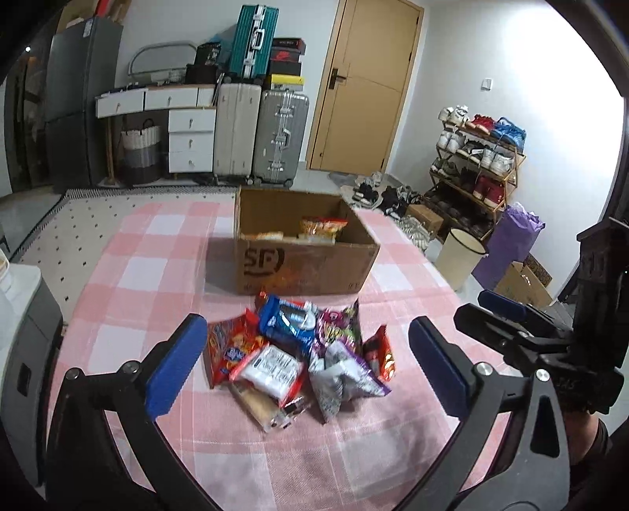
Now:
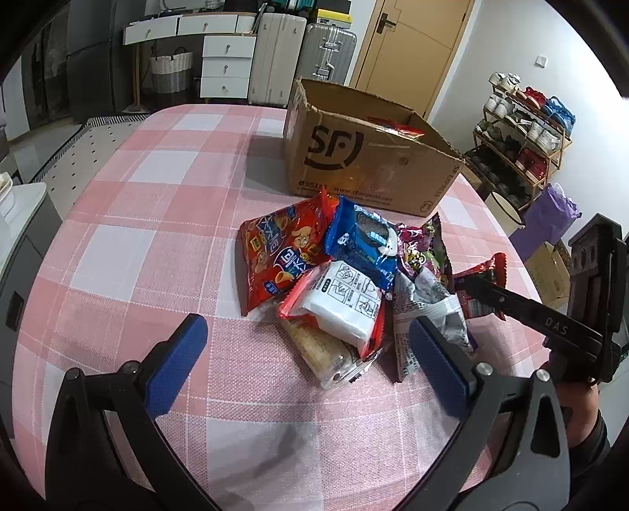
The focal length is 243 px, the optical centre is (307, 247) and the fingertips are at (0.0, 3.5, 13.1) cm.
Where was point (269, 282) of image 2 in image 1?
[223, 368]
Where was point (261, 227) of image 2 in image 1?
[215, 331]
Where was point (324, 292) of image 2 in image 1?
[256, 367]
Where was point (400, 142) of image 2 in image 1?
[314, 248]
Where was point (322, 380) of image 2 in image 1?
[265, 427]
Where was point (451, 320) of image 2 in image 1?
[346, 379]
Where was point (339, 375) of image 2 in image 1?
[275, 423]
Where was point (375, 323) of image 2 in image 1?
[291, 387]
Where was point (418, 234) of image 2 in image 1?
[338, 317]
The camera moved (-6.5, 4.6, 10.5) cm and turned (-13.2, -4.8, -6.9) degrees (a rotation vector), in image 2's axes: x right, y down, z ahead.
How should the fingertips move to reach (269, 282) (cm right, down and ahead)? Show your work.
Match in image 1: (223, 368)
Lens distortion: too large to triangulate
Depth by eye ≈ 19.4 cm
Right of the camera = (x - centre x) * depth / focal length = (269 - 307) * 19.4 / 243 = -3.0 cm
Down from the camera = (y - centre y) * depth / focal length = (282 - 247) * 19.4 / 243 = 2.8 cm
From the fingertips = (right, down, depth) - fingertips = (-3.0, 2.8, 19.4) - (0.0, 3.5, 13.1) = (-3.0, -0.7, 6.3) cm
Between the fingers? no
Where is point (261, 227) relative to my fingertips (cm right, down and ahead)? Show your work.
Match in image 1: (215, 331)
Lens distortion: too large to triangulate
Depth by eye ≈ 21.5 cm
Right of the camera = (x - centre x) * depth / focal length = (261 - 307) * 21.5 / 243 = -4.1 cm
Down from the camera = (y - centre y) * depth / focal length = (227 - 247) * 21.5 / 243 = -1.8 cm
From the fingertips = (right, down, depth) - fingertips = (-4.1, -1.8, 21.5) - (0.0, 3.5, 13.1) = (-4.1, -5.3, 8.4) cm
Between the fingers? no
